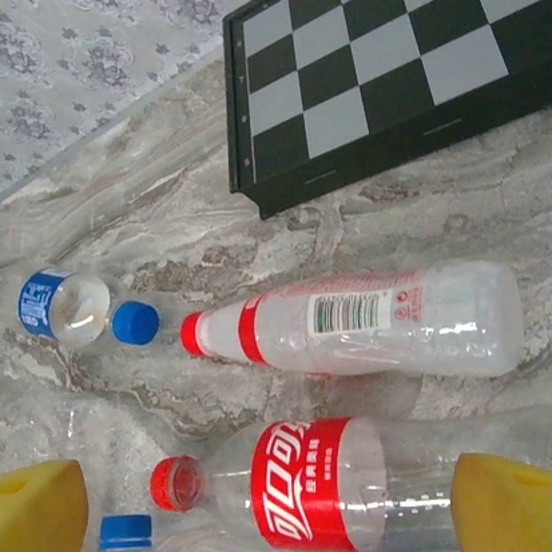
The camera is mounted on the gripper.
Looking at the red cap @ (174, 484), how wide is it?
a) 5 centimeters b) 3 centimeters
b
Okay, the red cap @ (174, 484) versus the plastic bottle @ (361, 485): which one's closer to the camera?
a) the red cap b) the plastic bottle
b
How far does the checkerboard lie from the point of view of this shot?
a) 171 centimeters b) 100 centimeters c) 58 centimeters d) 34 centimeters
d
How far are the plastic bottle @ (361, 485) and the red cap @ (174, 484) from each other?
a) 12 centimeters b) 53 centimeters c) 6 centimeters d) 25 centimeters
a
